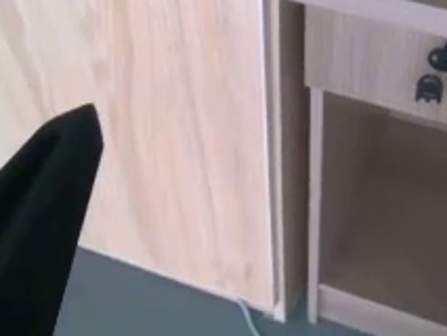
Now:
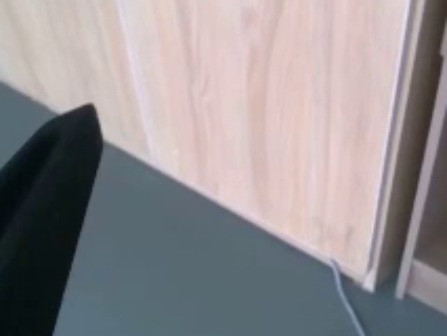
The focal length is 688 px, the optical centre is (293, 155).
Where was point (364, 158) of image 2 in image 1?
[248, 196]
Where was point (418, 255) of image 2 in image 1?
[323, 280]
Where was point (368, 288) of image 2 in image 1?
[279, 319]
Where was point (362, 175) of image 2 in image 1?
[250, 213]
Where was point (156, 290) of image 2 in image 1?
out of view
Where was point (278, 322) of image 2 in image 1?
out of view
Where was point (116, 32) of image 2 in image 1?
out of view
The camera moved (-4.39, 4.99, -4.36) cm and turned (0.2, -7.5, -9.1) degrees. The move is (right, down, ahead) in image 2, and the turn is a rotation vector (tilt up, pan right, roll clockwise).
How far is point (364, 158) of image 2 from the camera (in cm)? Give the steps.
Match in image 1: (248, 196)
Lens distortion: small
With the camera's turn undone = (248, 196) rotated by (-0.2, 7.5, 9.1) degrees = (332, 198)
Disparity in y = 198 - 158 = 40 px
Pixels from centre = 198 - 155 = 43 px
Depth = (focal length * move down - pixels from centre * move ahead) / disparity = (688 * 4.99 - 43 * (-4.36)) / 40 = (3433.12 - (-187.48)) / 40 = 3620.6 / 40 = 90.5 cm
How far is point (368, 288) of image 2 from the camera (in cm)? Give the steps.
Match in image 1: (279, 319)
Lens distortion: small
With the camera's turn undone = (279, 319) rotated by (-0.2, 7.5, 9.1) degrees = (343, 325)
Disparity in y = 325 - 288 = 37 px
Pixels from centre = 325 - 155 = 170 px
Depth = (focal length * move down - pixels from centre * move ahead) / disparity = (688 * 4.99 - 170 * (-4.36)) / 37 = (3433.12 - (-741.2)) / 37 = 4174.32 / 37 = 112.8 cm
